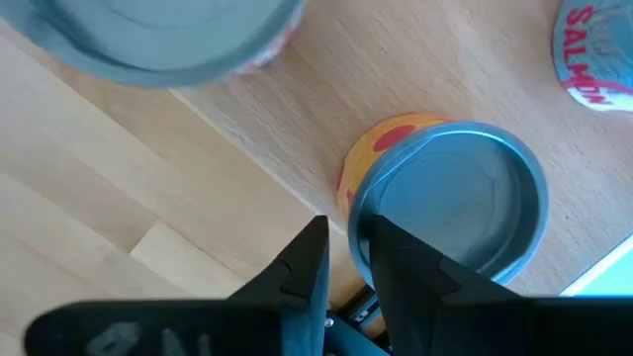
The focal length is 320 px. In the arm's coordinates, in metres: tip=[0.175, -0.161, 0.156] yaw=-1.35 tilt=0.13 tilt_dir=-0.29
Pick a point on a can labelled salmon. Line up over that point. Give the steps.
Can labelled salmon: at (593, 49)
Going straight down, the gripper lands at: (346, 232)
Offset right in the picture ≈ 0.082 m
Offset up in the picture ≈ 0.059 m
Picture right, in the arm's axes = (cos(yaw), sin(yaw)) = (cos(-1.35), sin(-1.35)) = (0.219, -0.976)
Picture up, in the arm's axes = (-sin(yaw), cos(yaw)) = (0.976, 0.219)
Move = offset right × picture right + offset up × picture up = 0.082 × (0.219, -0.976) + 0.059 × (0.976, 0.219) = (0.076, -0.067) m
Target = tip + move = (0.175, -0.161) + (0.076, -0.067) = (0.251, -0.228) m
Distance to move = √(0.076² + (-0.067)²) = 0.101 m
Lined up to begin with (within 0.02 m)? 0.101 ≥ 0.02, so no
